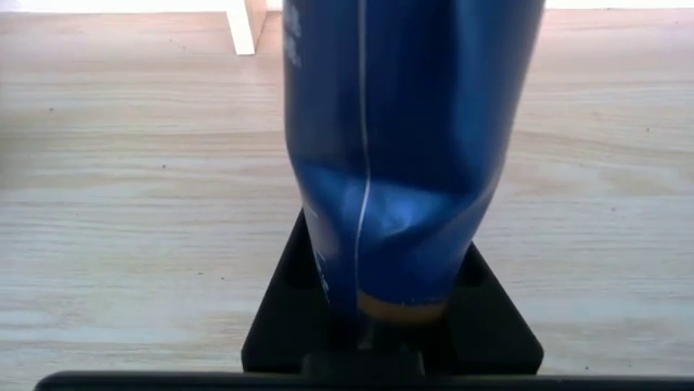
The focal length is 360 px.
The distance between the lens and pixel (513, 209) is twenty-two centimetres.
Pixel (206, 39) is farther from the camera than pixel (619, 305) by eighteen centimetres.
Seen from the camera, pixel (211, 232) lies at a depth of twenty-two centimetres.
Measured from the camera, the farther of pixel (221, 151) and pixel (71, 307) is pixel (221, 151).
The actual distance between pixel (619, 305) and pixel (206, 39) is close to forty-one centimetres.
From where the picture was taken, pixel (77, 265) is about twenty centimetres away.
